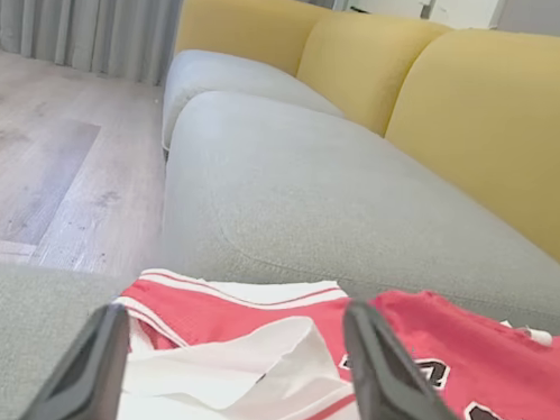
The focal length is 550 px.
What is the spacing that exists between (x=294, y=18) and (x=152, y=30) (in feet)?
3.76

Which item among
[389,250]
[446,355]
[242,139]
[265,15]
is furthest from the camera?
[265,15]

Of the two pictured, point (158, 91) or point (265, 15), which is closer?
point (265, 15)

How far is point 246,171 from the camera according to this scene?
0.82m

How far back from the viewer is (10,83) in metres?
2.58

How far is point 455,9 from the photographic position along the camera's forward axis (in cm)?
209.1

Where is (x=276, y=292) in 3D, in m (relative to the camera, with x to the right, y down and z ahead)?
(-0.003, 0.063, 0.415)

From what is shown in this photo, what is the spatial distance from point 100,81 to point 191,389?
3.19m

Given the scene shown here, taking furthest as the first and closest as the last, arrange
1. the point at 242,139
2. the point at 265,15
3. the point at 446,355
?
the point at 265,15, the point at 242,139, the point at 446,355

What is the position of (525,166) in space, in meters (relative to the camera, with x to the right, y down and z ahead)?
(0.444, -0.076, 1.051)

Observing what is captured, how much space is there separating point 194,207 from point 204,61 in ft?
5.17

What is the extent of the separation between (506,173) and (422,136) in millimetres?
387

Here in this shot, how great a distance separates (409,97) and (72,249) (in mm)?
1000

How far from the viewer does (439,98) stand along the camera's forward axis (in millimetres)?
1438

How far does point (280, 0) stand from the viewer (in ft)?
9.01

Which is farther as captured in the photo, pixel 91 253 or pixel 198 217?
pixel 91 253

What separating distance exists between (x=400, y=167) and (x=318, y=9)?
6.238ft

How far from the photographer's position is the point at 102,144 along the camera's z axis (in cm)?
201.3

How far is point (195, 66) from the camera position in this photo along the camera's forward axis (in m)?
2.05

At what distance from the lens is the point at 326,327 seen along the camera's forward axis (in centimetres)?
36.9

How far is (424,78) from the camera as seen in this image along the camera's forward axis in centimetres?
154.4

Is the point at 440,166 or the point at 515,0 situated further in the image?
the point at 515,0

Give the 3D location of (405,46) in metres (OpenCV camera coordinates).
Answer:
(0.365, -0.477, 1.718)
